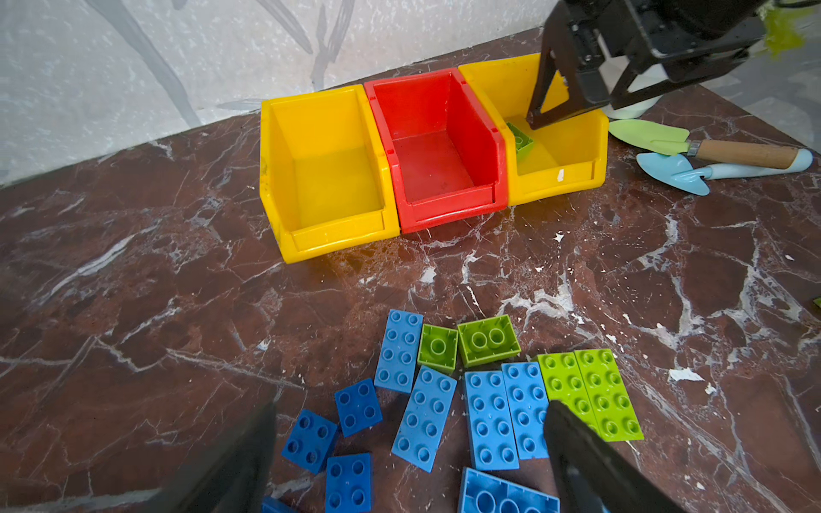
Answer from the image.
- From the camera's view, a person staring at the long green brick at (617, 421) hears 'look at the small green brick at (437, 346)'. Which way do they turn, right or left?
A) left
B) right
- A
- Slicing the image top to bottom at a point between the long green brick at (617, 421) and the small green brick at (437, 346), would the long green brick at (617, 421) be in the right or left half?
A) right
B) left
- A
